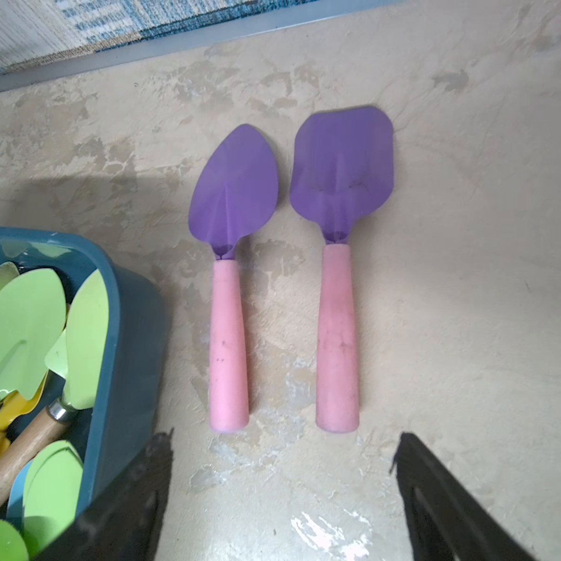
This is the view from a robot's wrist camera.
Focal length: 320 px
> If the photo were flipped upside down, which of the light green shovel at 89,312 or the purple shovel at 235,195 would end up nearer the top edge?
the light green shovel
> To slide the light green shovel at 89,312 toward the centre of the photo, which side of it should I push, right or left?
left
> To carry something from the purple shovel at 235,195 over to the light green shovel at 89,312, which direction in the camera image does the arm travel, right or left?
left
